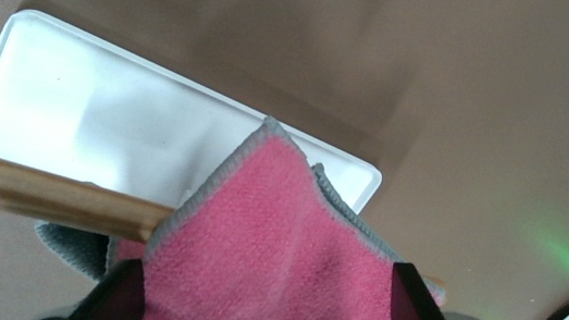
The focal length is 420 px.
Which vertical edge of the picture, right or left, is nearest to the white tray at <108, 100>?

left

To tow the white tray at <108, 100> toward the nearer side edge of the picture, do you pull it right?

no

